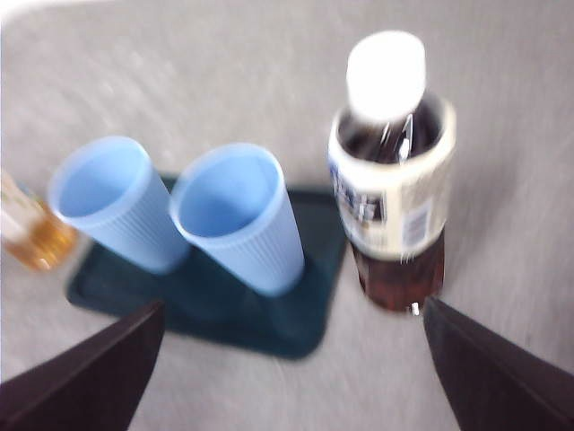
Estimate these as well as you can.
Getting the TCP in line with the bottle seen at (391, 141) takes 4 centimetres to the right and 4 centimetres up.
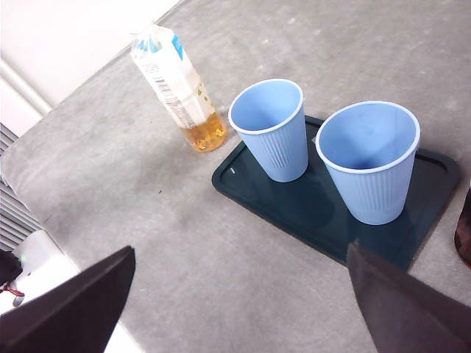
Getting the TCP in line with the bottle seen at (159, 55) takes 9 centimetres to the left and 6 centimetres up.
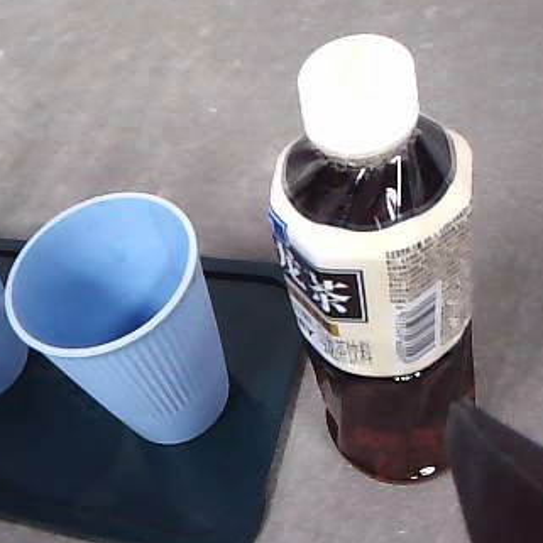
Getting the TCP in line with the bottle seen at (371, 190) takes 5 centimetres to the right and 1 centimetre up.
